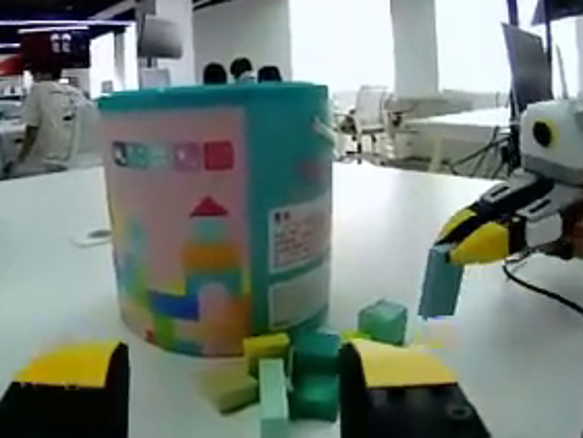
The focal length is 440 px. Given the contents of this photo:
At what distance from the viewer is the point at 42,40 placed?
291.0 cm

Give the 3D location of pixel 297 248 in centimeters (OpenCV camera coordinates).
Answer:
(0.5, 2.2, 32.5)

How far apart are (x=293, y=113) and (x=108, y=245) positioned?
0.377 m

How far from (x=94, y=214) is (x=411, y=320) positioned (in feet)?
1.792

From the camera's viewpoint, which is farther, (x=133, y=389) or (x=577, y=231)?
(x=577, y=231)

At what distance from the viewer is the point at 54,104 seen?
252.4 centimetres

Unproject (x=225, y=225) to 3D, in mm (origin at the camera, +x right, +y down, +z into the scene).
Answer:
(-45, 4, 295)

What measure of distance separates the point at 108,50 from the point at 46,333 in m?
6.347

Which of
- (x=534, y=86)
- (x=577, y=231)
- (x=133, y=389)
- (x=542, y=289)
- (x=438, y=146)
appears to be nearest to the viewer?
(x=133, y=389)

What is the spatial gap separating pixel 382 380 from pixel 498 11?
515.7cm

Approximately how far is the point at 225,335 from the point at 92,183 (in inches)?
29.56

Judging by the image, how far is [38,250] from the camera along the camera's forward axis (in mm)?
520

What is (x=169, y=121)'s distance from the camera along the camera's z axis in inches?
10.78

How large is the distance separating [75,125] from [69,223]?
2145 millimetres

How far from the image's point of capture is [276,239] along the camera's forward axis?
1.022 feet

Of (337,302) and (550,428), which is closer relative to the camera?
(550,428)

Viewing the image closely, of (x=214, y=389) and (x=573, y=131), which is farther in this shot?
(x=573, y=131)

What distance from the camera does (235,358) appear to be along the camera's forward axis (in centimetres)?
32.9

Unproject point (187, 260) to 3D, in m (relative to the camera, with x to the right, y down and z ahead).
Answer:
(-0.072, 0.030, 0.301)

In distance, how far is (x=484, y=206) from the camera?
14.01 inches

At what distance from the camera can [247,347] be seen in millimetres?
294

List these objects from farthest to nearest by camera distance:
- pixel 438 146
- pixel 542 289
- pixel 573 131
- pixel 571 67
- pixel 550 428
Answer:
pixel 571 67
pixel 438 146
pixel 542 289
pixel 573 131
pixel 550 428

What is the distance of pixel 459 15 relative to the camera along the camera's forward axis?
4.391 m
